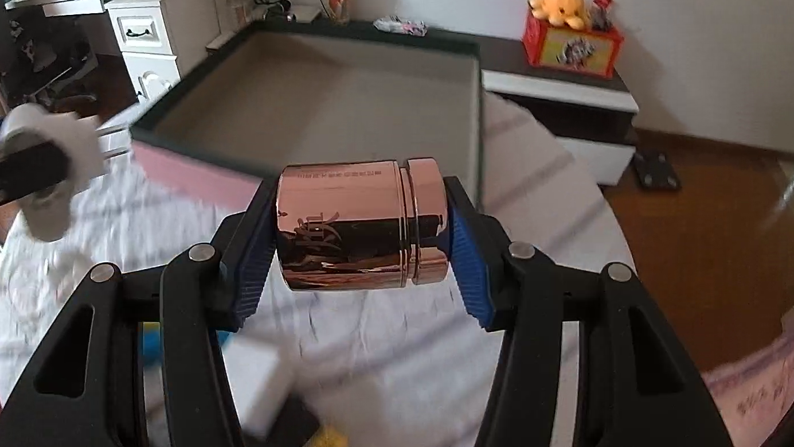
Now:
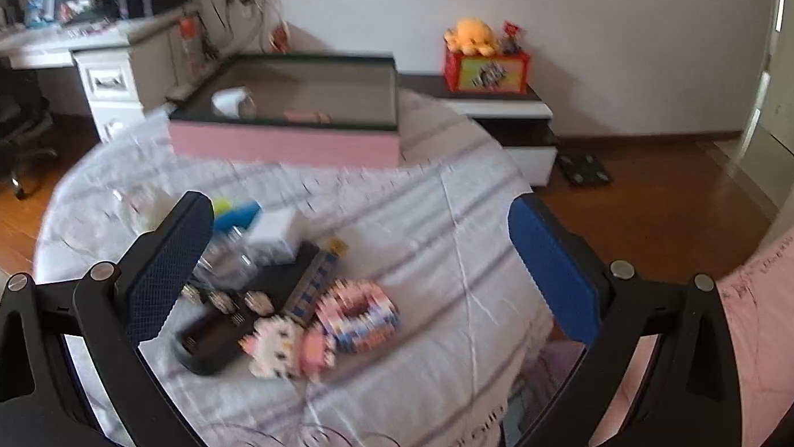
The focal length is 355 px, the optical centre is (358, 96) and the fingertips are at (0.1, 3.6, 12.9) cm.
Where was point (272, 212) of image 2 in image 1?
[249, 345]
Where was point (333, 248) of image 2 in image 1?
[330, 431]
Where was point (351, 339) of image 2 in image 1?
out of view
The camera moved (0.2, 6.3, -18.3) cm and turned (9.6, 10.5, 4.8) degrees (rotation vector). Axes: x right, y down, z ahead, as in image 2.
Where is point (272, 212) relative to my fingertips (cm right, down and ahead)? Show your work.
Match in image 1: (249, 345)
Lens distortion: too large to triangulate
Depth ≈ 29.4 cm
Right of the camera ≈ -7.5 cm
Down from the camera ≈ 10.2 cm
From the fingertips = (right, down, depth) - fingertips = (-7.5, 10.2, 29.4) - (0.1, 3.6, 12.9) = (-7.6, 6.6, 16.5) cm
Between the fingers? no
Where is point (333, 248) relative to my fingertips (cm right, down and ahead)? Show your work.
Match in image 1: (330, 431)
Lens distortion: too large to triangulate
Depth ≈ 26.1 cm
Right of the camera ≈ -2.0 cm
Down from the camera ≈ 12.0 cm
From the fingertips = (right, down, depth) - fingertips = (-2.0, 12.0, 26.1) - (0.1, 3.6, 12.9) = (-2.1, 8.4, 13.2) cm
Between the fingers? no
